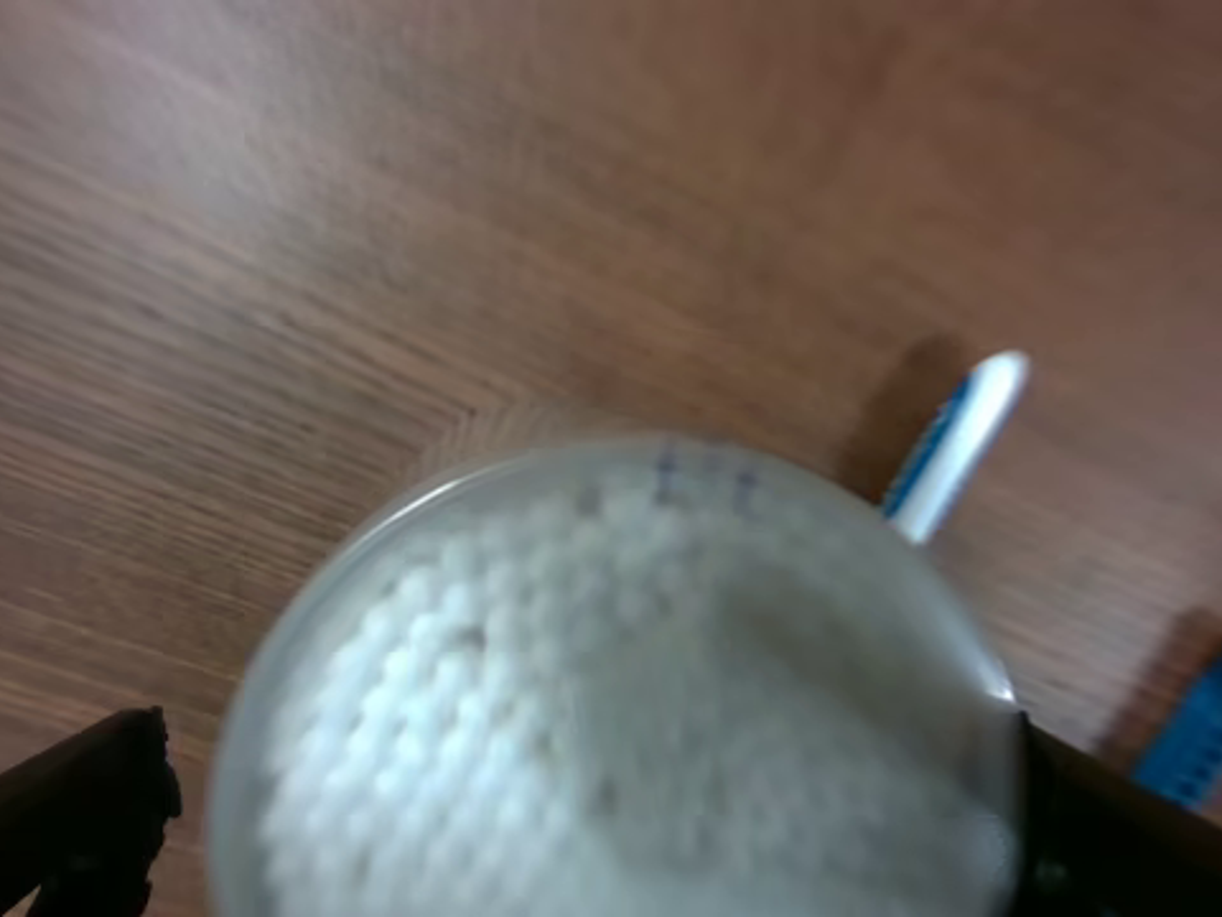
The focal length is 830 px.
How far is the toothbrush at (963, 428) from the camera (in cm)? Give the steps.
Physical span ≈ 3.9 cm
Edge pixels: (899, 531), (1011, 352)
Apparent span = √((1011 − 899)² + (531 − 352)²) = 211 px
Distance from the camera = focal length × physical span / apparent span = 830 × 3.9 / 211 = 15.3 cm
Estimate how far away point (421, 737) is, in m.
0.079
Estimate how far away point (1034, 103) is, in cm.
15.7
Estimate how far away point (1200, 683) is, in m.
0.176
